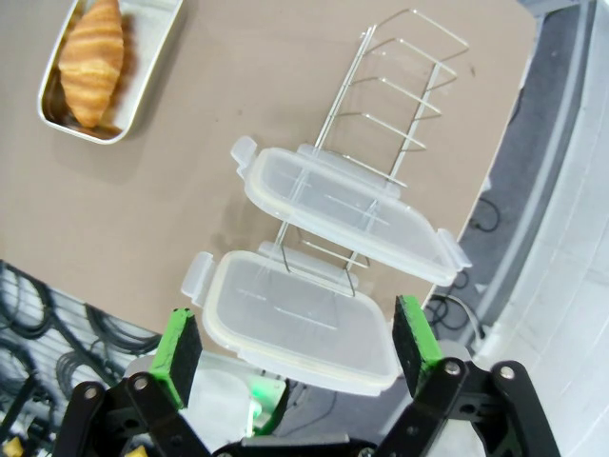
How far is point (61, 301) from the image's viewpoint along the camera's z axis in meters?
0.591

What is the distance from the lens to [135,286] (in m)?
0.382

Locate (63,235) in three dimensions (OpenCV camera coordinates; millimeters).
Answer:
(-313, 2, 365)

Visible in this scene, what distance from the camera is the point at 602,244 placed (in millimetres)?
1012

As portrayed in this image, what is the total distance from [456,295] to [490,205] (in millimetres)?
457

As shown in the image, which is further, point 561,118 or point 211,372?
point 561,118

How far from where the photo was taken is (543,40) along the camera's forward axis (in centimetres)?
127.4

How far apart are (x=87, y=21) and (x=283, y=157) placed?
0.264m

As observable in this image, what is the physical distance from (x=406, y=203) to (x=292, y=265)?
0.504 feet

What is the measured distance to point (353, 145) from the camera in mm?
376

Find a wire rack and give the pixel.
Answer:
(400, 106)

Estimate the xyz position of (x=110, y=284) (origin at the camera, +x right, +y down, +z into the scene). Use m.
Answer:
(-0.249, 0.063, 0.385)

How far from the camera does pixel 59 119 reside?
0.317 m

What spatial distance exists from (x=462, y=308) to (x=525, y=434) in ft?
5.554

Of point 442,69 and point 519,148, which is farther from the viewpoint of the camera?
point 519,148

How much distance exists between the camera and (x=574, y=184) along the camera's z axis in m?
1.219

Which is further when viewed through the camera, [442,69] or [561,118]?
[561,118]

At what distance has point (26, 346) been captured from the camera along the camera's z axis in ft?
1.986
